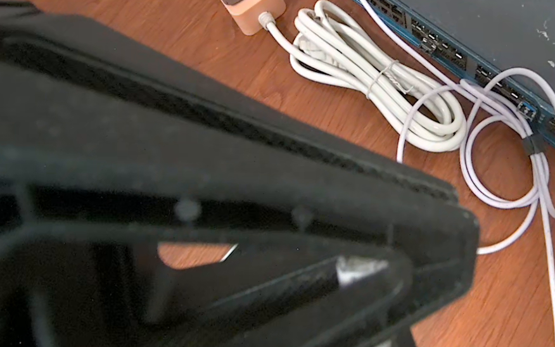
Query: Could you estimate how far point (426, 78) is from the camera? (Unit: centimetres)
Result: 32.5
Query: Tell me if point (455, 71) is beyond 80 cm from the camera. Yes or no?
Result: no
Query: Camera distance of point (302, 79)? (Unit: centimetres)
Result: 38.9
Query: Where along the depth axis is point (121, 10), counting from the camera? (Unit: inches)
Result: 19.3
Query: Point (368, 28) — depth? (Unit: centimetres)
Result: 38.3
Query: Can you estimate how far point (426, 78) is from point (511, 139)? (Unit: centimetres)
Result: 8.3
